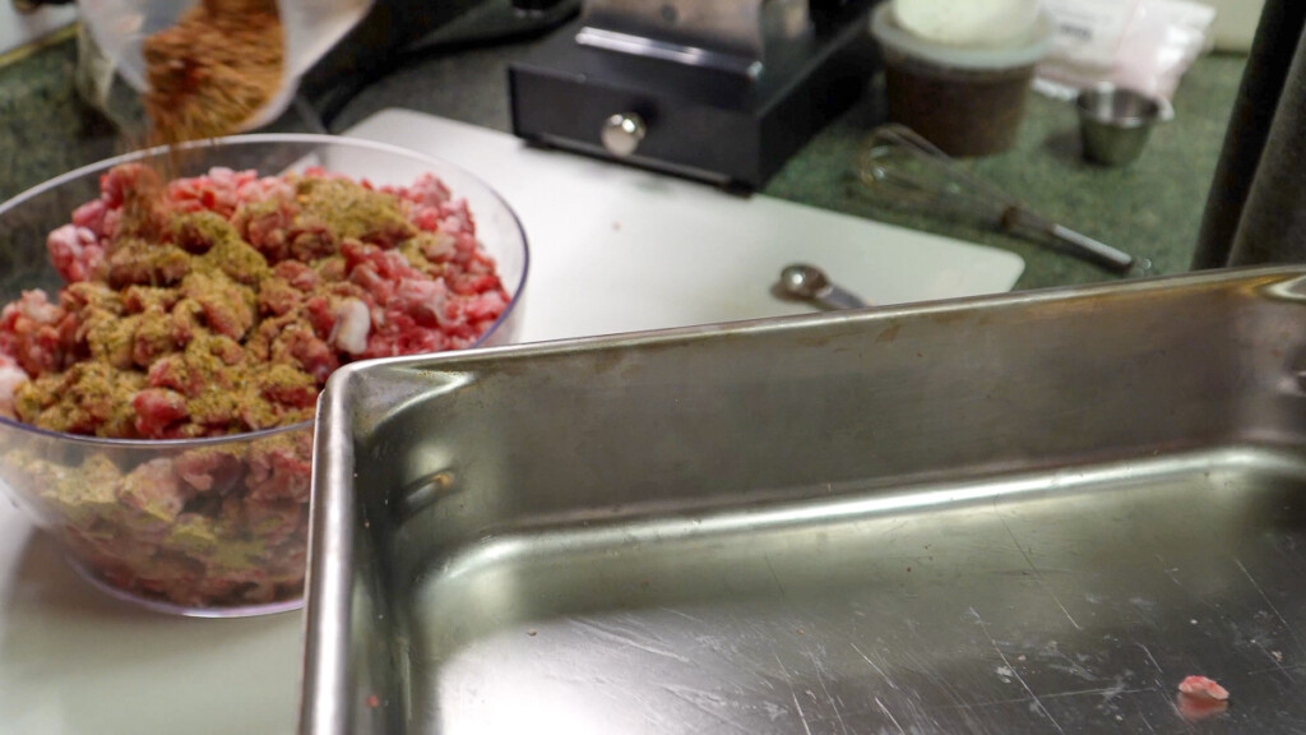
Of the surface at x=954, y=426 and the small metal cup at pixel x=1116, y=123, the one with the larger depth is the small metal cup at pixel x=1116, y=123.
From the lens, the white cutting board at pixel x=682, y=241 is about 114.9 cm away.
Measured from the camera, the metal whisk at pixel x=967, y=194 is 119.5 cm away.
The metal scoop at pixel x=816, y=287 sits 107.6 cm from the camera.
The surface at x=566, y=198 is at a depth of 119.5 cm.
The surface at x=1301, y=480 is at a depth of 86.9 cm.
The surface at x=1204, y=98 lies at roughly 133.6 cm from the camera.
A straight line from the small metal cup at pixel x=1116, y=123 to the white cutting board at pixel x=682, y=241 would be 33.1 cm long.
